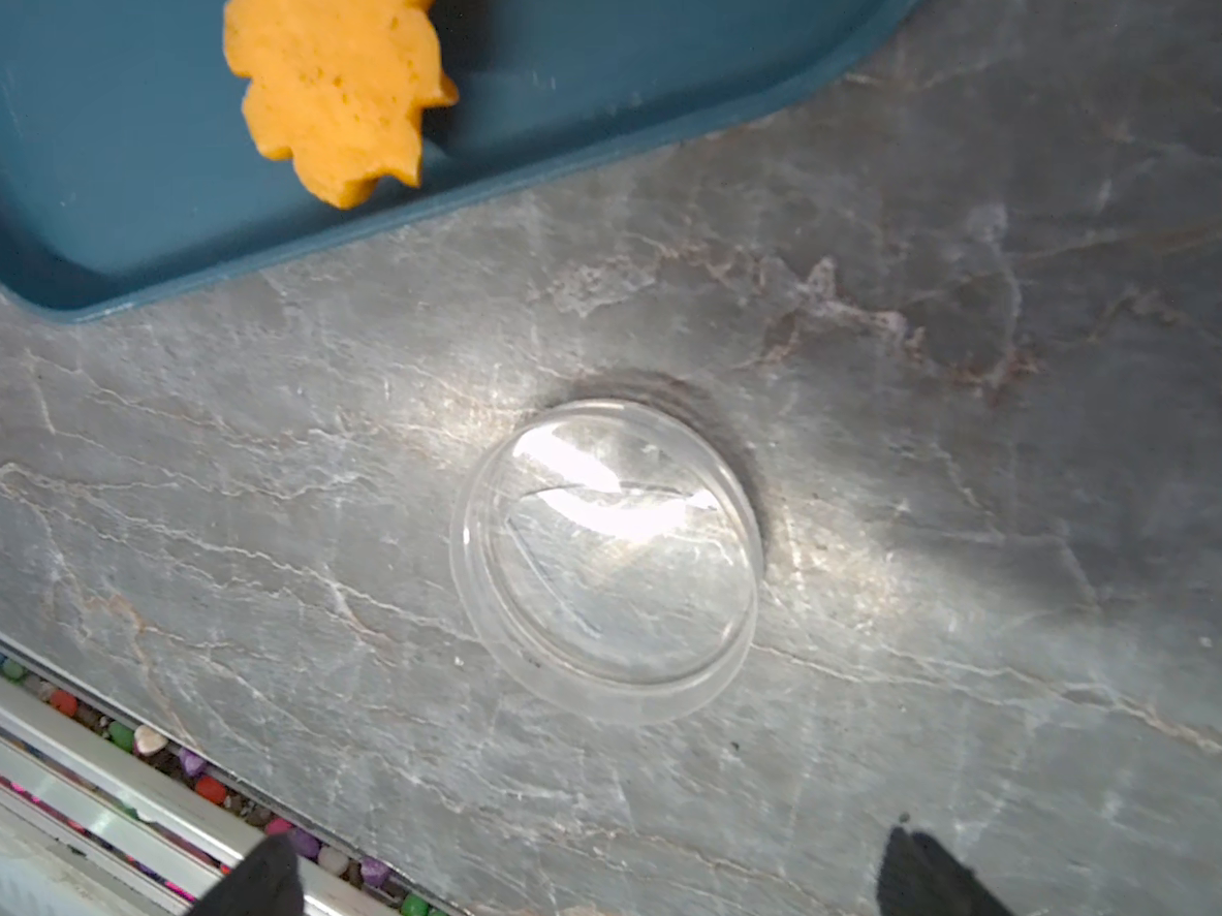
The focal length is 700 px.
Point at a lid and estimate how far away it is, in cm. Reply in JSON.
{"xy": [608, 546], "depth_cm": 14.9}
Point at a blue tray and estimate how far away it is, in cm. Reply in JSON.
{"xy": [37, 4], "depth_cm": 14.7}
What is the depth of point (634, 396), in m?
0.14
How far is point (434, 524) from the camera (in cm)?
16.4
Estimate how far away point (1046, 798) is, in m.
0.14
